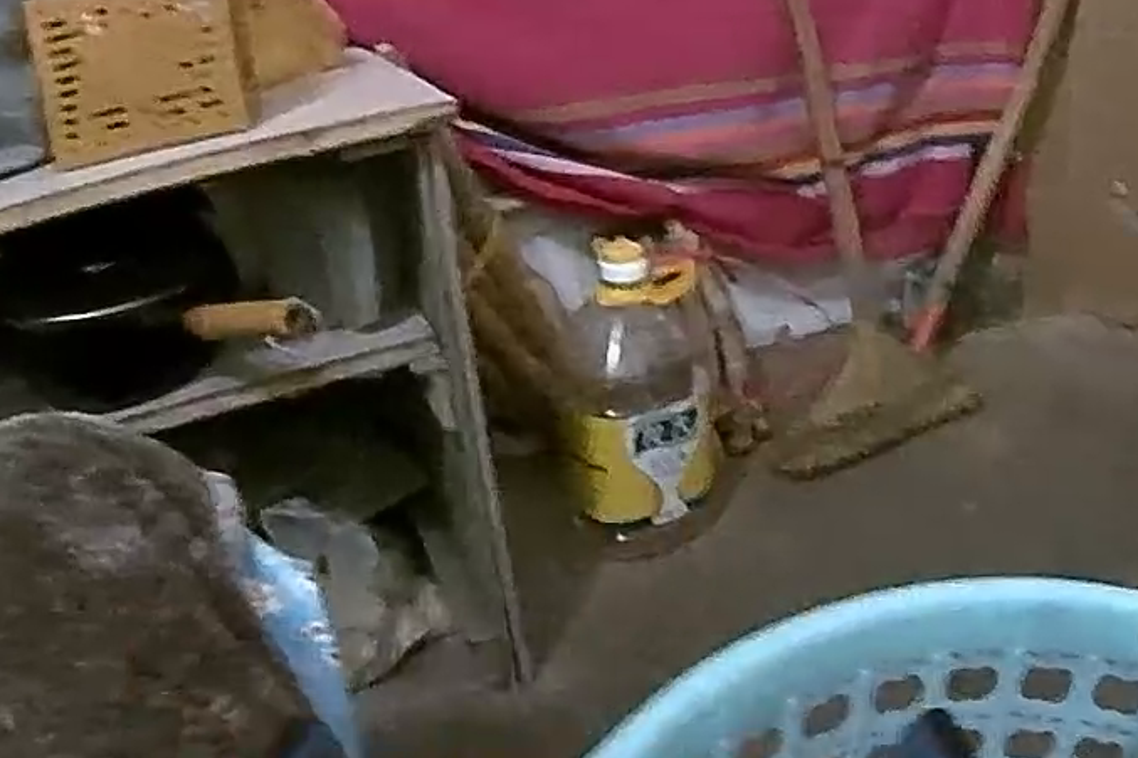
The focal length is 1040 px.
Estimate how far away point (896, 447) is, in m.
1.290
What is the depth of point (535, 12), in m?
1.082
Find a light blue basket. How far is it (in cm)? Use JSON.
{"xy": [757, 757], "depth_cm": 27.2}
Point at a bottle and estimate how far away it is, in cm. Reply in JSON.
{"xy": [644, 446], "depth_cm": 108.0}
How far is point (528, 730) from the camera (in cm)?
94.2
